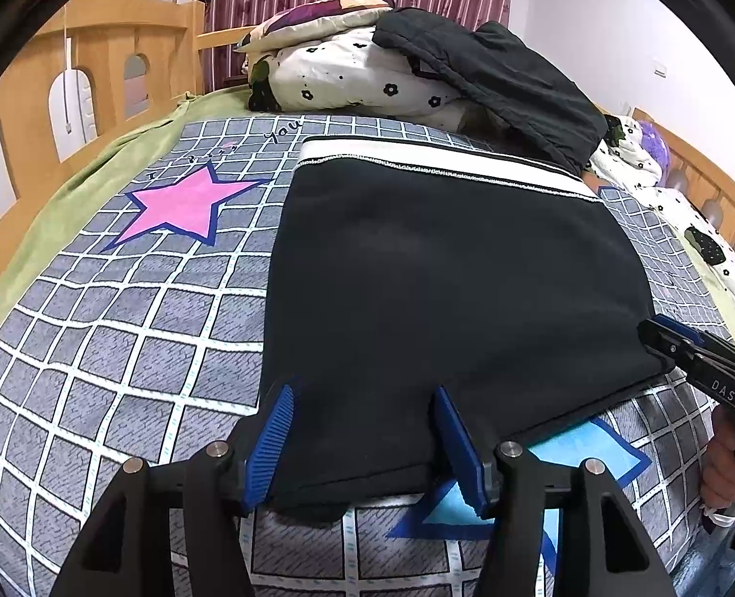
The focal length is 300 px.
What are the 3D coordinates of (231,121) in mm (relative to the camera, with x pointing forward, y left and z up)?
(414, 228, 304)

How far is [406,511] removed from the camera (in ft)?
0.336

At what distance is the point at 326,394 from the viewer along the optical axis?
11.7cm

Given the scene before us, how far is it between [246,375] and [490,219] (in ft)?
0.644

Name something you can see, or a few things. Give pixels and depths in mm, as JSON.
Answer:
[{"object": "grey checked sheet", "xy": [122, 327], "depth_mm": 148}, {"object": "black pants", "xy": [447, 287], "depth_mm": 162}, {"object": "white waistband", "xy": [437, 161], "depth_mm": 253}]

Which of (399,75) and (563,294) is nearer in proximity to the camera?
(563,294)

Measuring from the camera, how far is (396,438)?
104 millimetres

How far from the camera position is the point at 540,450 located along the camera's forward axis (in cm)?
12.4

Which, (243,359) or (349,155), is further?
(349,155)

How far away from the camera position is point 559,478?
0.060 metres

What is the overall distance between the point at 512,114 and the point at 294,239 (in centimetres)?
47.5

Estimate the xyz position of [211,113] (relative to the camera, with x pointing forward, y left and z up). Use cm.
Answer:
(58.5, 38.8, 47.0)

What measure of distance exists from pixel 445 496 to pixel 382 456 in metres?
0.040

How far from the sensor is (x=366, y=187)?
0.218m

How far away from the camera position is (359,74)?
45.5 cm

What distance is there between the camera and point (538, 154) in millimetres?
453

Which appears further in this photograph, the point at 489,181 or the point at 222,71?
the point at 222,71

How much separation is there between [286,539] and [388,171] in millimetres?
253
